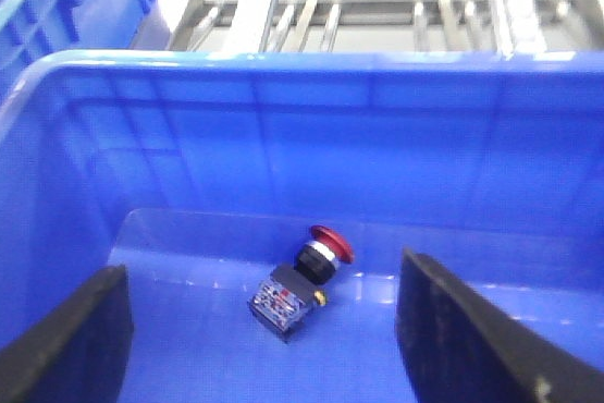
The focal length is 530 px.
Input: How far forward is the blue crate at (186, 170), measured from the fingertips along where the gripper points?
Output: 27.5 cm
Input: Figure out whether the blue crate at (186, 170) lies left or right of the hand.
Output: left
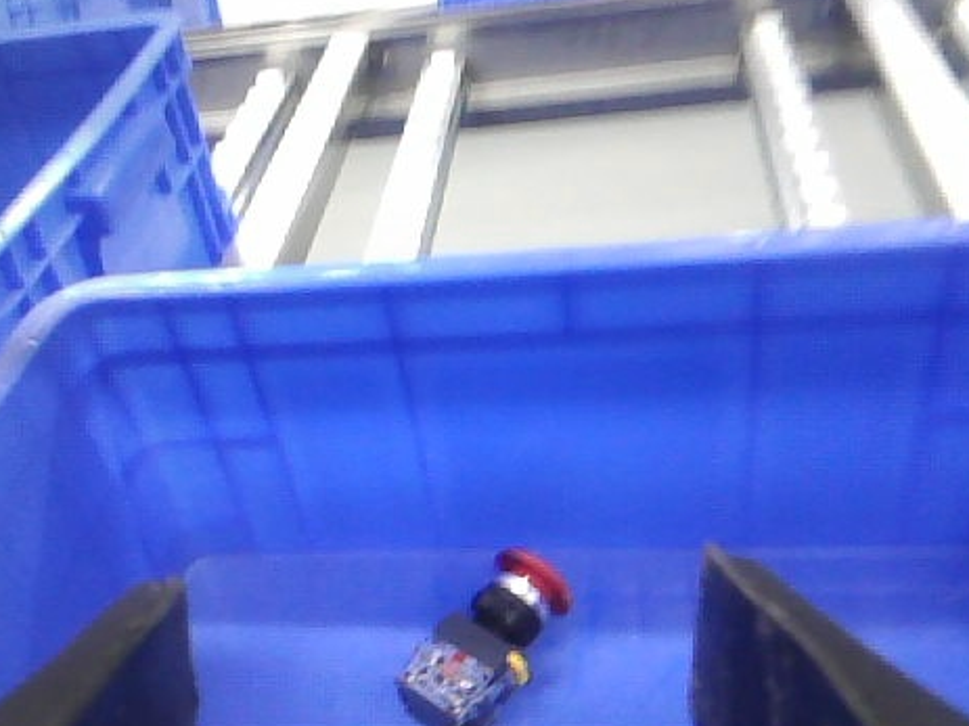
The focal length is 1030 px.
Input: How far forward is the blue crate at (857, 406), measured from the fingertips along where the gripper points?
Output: 27.7 cm
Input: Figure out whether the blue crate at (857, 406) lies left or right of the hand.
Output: right
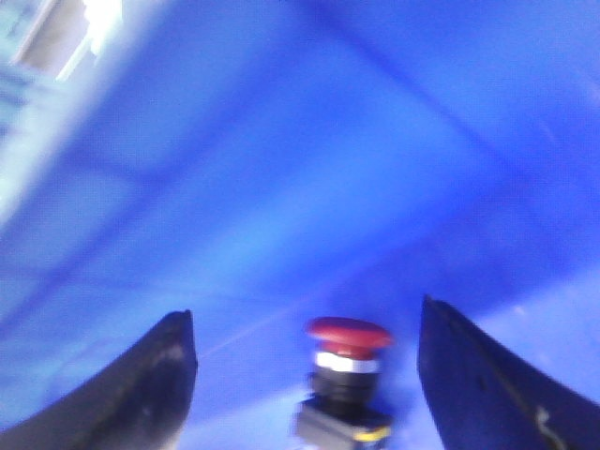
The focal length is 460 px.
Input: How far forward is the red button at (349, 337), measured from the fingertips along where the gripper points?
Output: 7.5 cm
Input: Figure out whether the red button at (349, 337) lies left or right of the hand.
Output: right
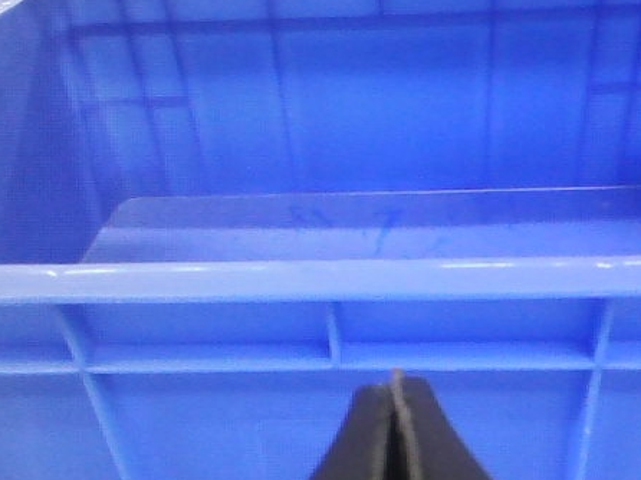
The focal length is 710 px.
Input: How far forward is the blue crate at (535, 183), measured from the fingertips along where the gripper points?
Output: 39.2 cm
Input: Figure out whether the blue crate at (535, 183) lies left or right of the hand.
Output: right
